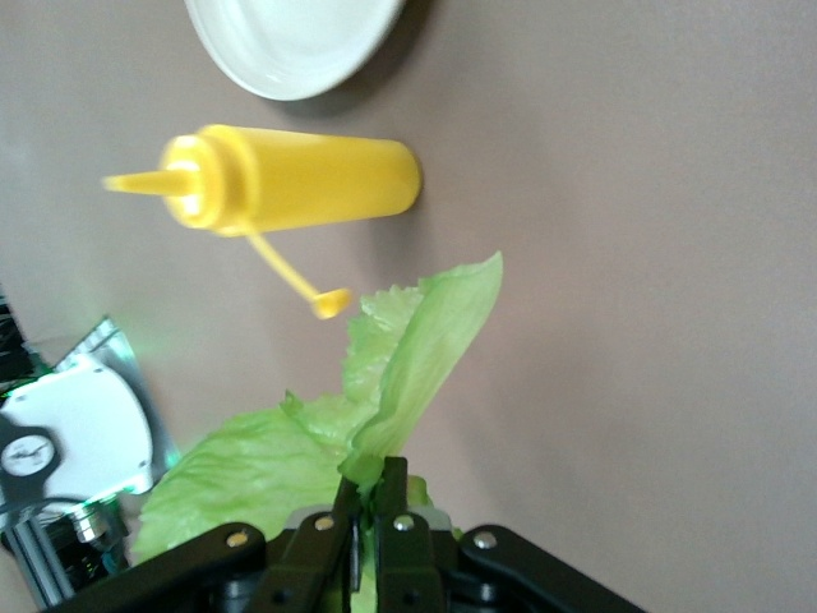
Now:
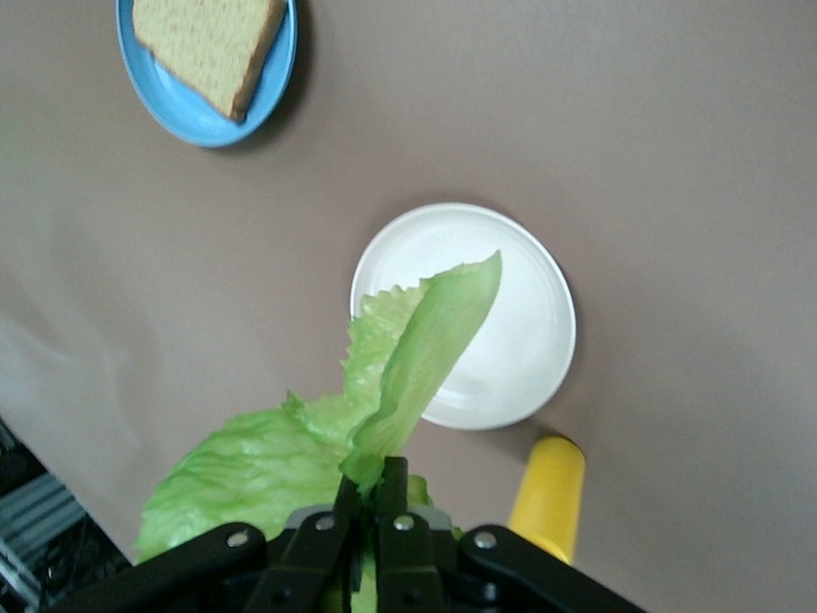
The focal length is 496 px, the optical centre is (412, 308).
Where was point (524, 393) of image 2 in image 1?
[355, 52]
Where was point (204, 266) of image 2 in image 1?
out of view
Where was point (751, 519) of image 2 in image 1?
[611, 288]
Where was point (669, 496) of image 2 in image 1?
[514, 242]
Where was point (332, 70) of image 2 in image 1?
out of view
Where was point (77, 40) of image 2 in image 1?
out of view
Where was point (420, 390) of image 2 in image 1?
moved
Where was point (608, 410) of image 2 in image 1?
[461, 97]
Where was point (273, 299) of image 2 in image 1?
out of view
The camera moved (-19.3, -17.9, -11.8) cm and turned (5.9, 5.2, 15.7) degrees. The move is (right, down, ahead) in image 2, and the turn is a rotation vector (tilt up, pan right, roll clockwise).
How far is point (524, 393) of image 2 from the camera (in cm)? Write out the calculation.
In image 1: (355, 52)
Lens distortion: small
With the camera's turn undone = (355, 52) rotated by (-5.9, -5.2, -15.7) degrees = (254, 139)
Parallax in x = 254 - 524 = -270 px
Pixels from centre = 254 - 412 = -158 px
Depth = (focal length * move right - pixels from centre * move ahead) / parallax = (496 * (-19.3) - (-158) * (-11.8)) / (-270) = (-9572.8 - 1864.4) / (-270) = -11437.2 / (-270) = 42.4 cm
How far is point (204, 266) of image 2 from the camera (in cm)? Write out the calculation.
In image 1: out of view, so can't triangulate
Depth by eye: about 54.1 cm
